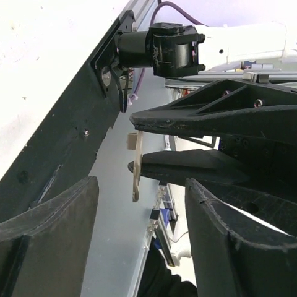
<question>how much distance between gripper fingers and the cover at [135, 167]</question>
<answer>18 mm</answer>
